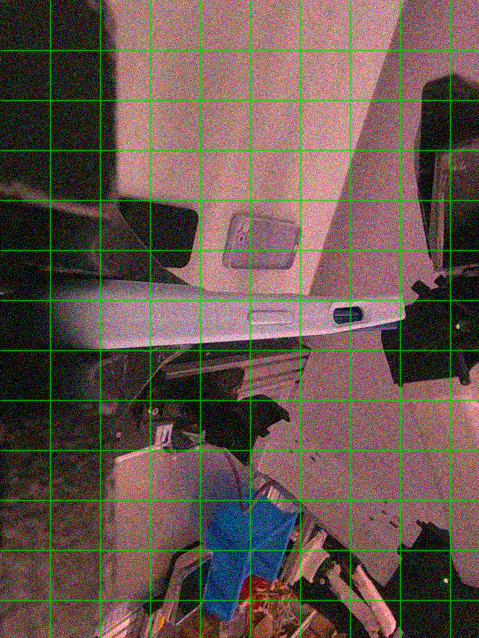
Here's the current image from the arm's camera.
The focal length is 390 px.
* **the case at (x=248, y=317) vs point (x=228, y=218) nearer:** The case at (x=248, y=317).
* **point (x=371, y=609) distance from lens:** 117 cm.
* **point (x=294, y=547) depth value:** 126 cm.
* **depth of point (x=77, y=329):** 7 cm.
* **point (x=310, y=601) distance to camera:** 126 cm.
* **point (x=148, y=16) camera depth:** 34 cm.
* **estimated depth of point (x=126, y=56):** 34 cm.
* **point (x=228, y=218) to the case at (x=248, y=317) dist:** 43 cm.
